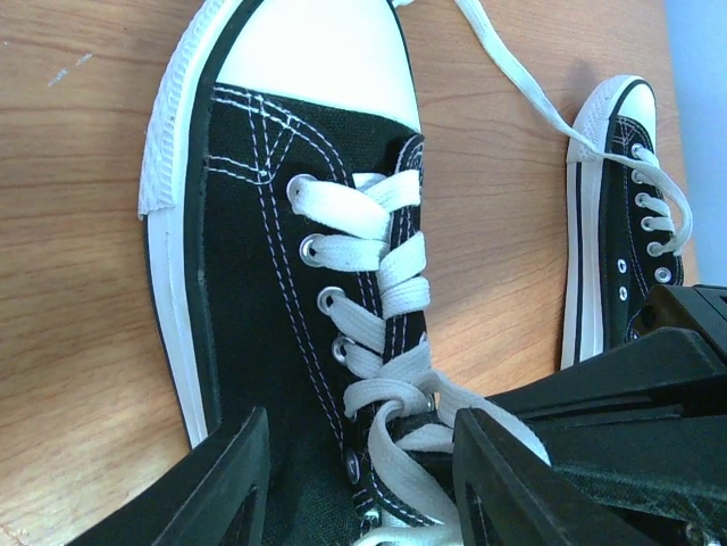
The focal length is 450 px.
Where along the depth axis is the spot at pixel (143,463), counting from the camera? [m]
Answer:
0.125 metres
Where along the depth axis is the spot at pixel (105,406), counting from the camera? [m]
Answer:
0.120 metres
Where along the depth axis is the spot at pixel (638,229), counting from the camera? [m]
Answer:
0.295 metres
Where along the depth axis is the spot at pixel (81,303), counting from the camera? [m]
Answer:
0.117 metres
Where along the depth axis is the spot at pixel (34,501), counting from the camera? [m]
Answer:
0.109 metres
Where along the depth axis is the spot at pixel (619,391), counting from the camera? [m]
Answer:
0.101 metres
